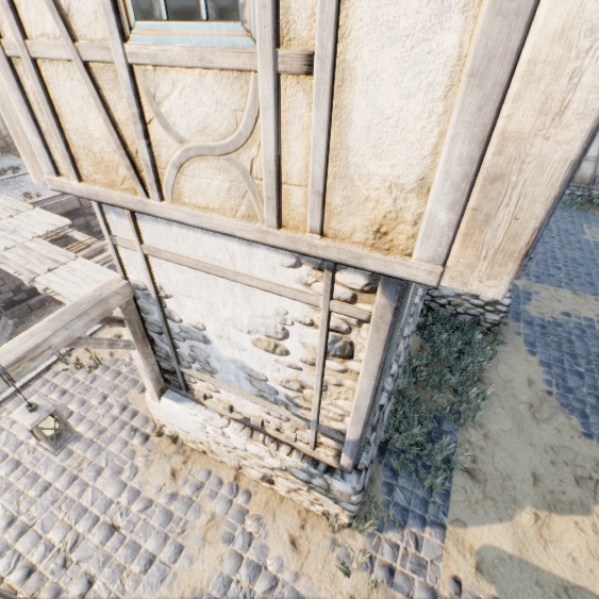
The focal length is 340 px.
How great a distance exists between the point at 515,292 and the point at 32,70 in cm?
986

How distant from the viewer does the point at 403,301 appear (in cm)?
259

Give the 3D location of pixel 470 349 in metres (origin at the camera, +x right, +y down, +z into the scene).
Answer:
(3.49, 1.04, 7.07)

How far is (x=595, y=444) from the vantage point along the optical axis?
5.60 m

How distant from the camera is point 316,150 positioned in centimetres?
188

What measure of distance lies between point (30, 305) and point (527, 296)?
53.4ft

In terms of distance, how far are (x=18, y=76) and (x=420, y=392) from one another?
6.65 metres

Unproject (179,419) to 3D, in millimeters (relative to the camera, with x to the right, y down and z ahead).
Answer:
(-1770, 1771, 4855)

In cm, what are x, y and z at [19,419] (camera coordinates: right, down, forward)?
(-255, 110, 295)

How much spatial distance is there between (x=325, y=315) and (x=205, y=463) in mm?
3718

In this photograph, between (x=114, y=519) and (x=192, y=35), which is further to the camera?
(x=114, y=519)

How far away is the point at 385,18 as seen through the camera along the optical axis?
1494mm

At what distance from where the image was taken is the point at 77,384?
617cm

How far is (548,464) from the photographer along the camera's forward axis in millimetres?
5302

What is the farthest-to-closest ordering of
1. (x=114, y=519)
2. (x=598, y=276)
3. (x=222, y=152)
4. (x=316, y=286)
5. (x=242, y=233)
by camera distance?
1. (x=598, y=276)
2. (x=114, y=519)
3. (x=316, y=286)
4. (x=242, y=233)
5. (x=222, y=152)

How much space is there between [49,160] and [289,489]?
182 inches

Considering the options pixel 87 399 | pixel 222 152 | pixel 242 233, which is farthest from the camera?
pixel 87 399

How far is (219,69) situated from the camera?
1.87 metres

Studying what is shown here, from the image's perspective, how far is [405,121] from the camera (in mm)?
1669

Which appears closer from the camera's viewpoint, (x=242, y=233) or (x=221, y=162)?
(x=221, y=162)

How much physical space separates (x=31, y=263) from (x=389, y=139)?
10.5m

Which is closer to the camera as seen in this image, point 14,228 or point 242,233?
point 242,233

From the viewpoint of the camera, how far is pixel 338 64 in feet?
5.42
